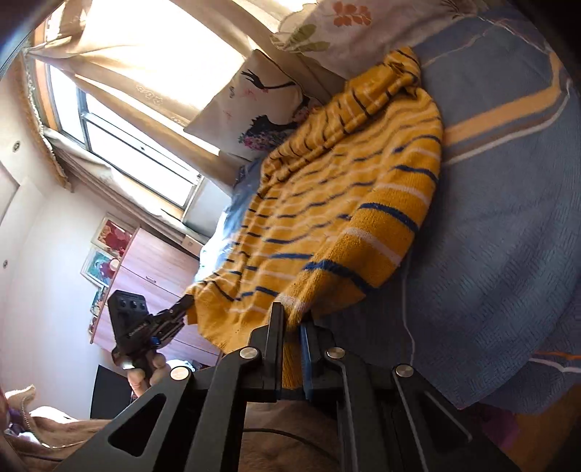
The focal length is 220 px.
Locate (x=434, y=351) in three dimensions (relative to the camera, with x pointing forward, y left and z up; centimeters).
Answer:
(9.5, -8.2, -5.7)

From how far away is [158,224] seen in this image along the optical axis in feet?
5.340

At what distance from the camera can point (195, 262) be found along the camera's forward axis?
204.6 cm

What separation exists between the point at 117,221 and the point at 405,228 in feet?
8.758

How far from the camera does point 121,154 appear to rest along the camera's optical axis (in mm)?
1265

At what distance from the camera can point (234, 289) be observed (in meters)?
0.307

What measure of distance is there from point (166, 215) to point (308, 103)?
1516 mm

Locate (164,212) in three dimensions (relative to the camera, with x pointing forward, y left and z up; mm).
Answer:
(1620, 1009, 304)

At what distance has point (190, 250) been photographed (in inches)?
71.57

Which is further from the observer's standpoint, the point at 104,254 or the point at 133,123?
the point at 104,254

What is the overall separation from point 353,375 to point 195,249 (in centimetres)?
190.6

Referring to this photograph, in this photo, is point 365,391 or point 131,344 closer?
point 365,391

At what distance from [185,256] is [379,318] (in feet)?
6.995

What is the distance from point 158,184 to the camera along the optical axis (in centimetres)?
156.9

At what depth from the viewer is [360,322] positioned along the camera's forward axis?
0.150 m

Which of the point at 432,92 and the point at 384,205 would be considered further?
the point at 432,92

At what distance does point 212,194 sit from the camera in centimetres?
120.3

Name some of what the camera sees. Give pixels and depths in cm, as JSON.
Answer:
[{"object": "sweater", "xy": [345, 203], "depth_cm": 20.1}, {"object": "wooden cabinet", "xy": [153, 261], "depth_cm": 178.8}]
